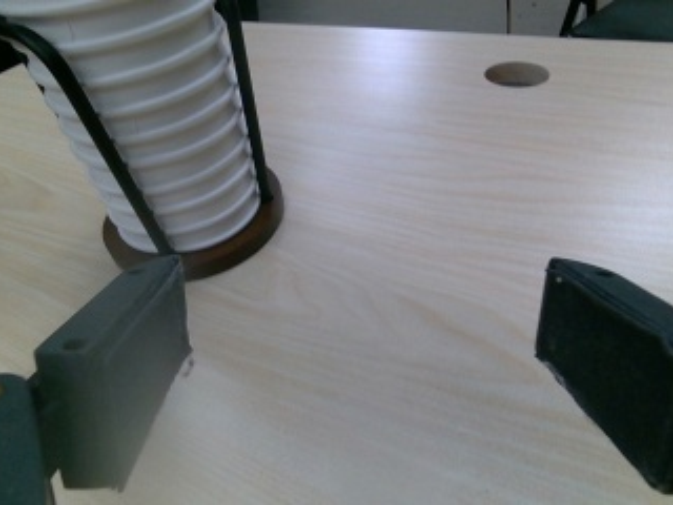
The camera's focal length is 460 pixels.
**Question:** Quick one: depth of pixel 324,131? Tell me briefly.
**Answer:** The image puts pixel 324,131 at a depth of 33.8 cm.

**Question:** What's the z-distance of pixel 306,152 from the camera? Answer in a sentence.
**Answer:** In this image, the depth of pixel 306,152 is roughly 32.0 cm.

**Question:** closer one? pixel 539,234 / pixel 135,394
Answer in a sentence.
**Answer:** Between pixel 539,234 and pixel 135,394, the one more in the foreground is pixel 135,394.

